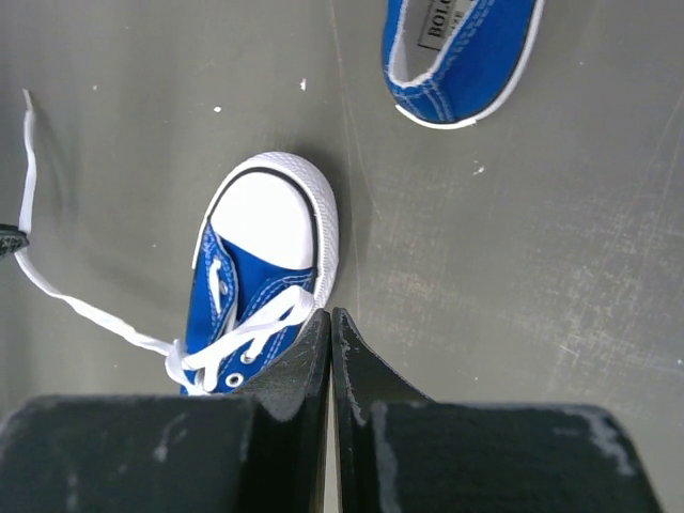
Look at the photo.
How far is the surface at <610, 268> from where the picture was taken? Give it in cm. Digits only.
21.1

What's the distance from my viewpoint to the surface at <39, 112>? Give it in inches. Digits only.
12.9

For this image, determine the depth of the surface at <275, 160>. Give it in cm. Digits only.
22.7

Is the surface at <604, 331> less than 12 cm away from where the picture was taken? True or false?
False

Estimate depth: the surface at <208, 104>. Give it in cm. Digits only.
27.2

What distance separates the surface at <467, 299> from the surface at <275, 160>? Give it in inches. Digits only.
5.3

